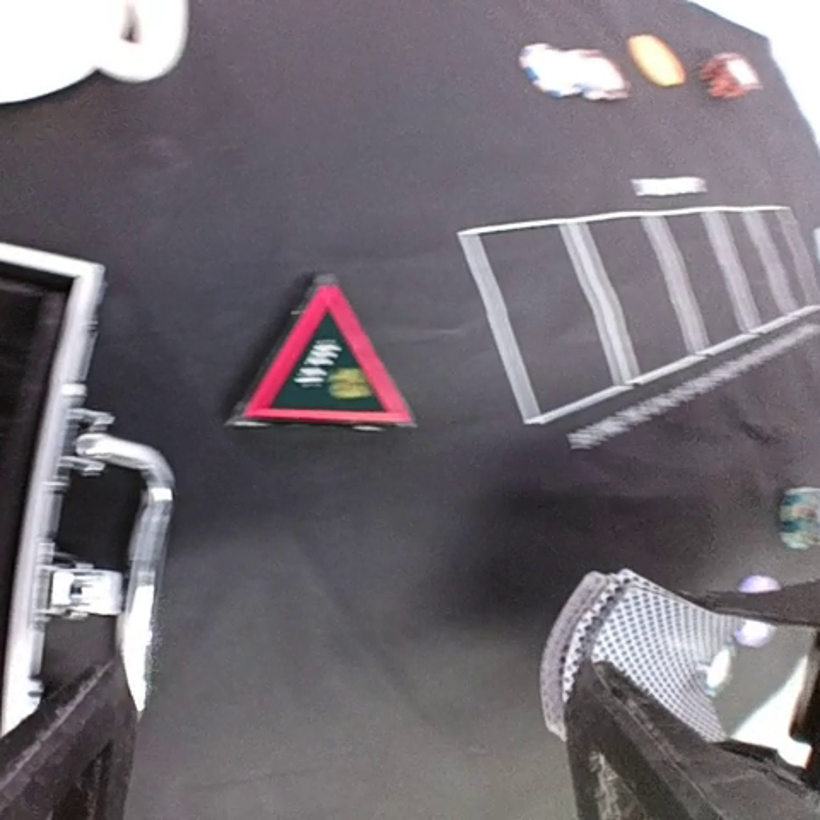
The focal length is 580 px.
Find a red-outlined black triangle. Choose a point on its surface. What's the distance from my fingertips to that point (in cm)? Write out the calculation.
Where the fingertips would meet: at (351, 697), depth ≈ 9.4 cm
Red-outlined black triangle: at (325, 299), depth ≈ 22.3 cm
Forward = object depth - fingertip depth = 22.3 - 9.4 = 12.9 cm
Right of the fingertips ≈ -1.0 cm
Down from the fingertips ≈ -9.2 cm
Distance = √(forward² + right² + down²) = √(12.9² + (-1.0)² + (-9.2)²) = 15.9 cm
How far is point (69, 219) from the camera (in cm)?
20.0
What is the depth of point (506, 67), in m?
0.301
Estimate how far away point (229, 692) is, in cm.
19.3
